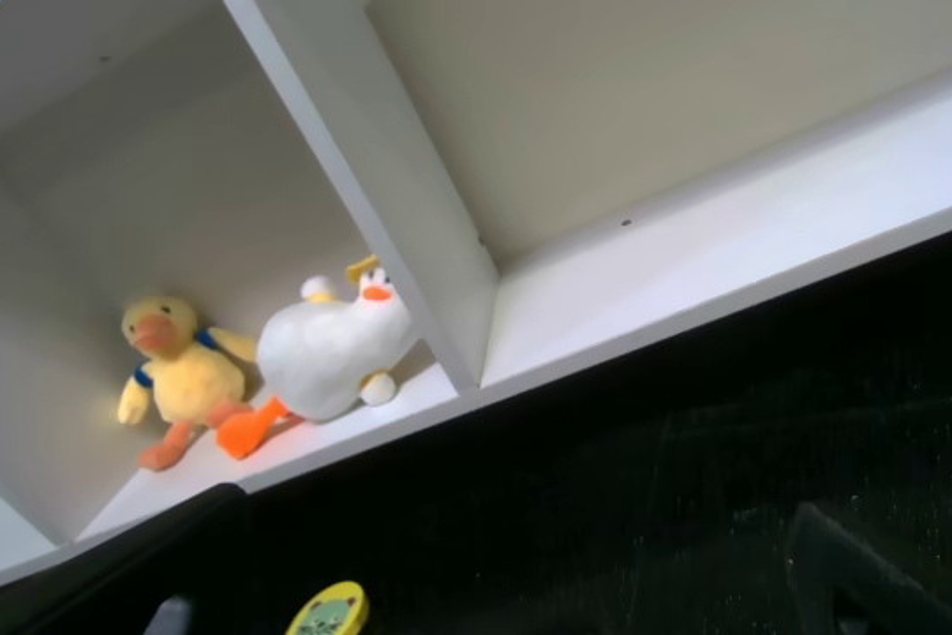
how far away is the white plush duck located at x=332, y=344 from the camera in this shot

Around 0.346 metres.

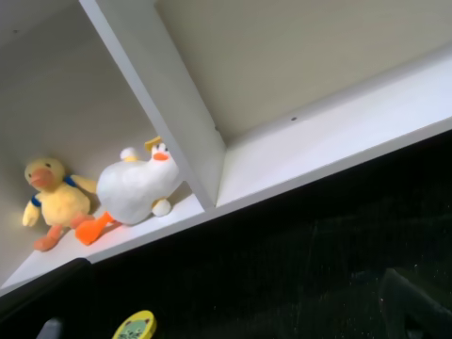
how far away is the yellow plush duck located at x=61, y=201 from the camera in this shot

Around 0.443 metres.

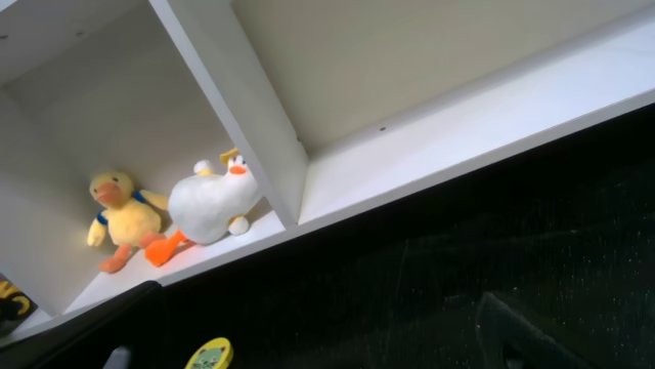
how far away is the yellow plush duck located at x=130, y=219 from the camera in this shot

Around 0.443 metres.

